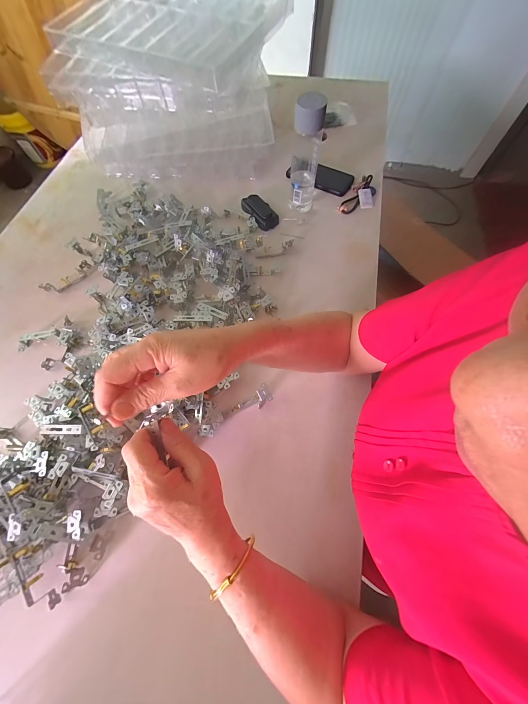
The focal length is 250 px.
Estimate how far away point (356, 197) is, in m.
0.610
